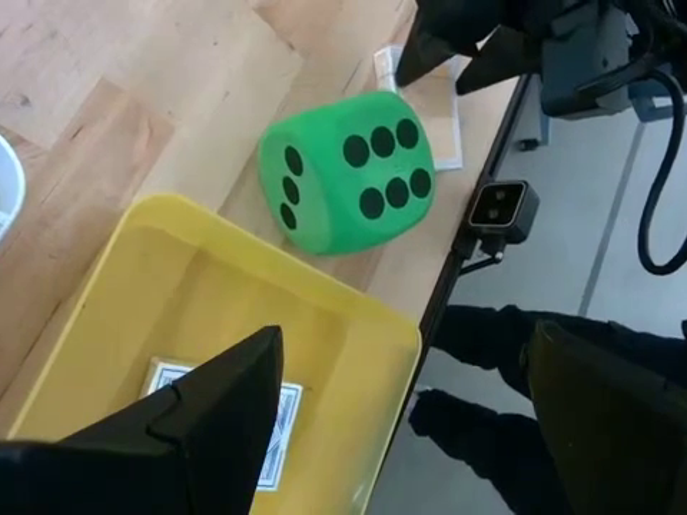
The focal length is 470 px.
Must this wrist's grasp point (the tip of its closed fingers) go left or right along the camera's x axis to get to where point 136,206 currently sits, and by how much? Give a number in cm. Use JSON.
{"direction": "left", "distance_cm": 10.0}

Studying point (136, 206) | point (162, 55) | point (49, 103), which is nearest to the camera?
point (136, 206)

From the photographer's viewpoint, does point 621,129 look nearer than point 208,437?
No

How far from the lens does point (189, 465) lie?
0.203 ft

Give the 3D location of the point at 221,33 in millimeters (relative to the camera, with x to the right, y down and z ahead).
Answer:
(-73, -134, 280)

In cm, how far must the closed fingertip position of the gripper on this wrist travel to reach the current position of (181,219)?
16.0

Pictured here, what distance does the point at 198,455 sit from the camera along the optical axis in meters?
0.064

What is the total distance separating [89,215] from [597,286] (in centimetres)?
235.5

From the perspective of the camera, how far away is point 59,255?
0.237 metres

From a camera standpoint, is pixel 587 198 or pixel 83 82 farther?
pixel 587 198

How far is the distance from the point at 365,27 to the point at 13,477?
0.357 m

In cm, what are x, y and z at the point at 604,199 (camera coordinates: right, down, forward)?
(126.4, -28.0, 218.3)

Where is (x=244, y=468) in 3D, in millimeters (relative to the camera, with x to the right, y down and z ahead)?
(-17, 37, 81)

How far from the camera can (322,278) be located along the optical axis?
25.1 centimetres

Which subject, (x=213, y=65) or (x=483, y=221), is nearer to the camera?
(x=213, y=65)

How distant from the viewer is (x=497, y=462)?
0.833 metres

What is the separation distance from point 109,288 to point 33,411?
0.222 feet

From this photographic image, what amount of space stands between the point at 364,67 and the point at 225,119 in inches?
4.62

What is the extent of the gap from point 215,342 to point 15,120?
152 millimetres

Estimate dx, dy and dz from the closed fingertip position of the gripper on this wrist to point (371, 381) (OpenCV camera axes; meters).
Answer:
(0.005, 0.064, 0.203)

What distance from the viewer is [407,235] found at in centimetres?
36.8

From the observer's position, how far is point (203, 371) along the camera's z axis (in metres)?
0.081

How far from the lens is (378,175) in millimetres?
251

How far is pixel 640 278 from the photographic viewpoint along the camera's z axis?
7.833 feet

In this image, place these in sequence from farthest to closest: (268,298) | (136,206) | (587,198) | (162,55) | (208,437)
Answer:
(587,198)
(268,298)
(162,55)
(136,206)
(208,437)

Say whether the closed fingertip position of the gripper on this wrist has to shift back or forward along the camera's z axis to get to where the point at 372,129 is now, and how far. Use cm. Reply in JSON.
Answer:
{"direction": "forward", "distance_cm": 13.9}
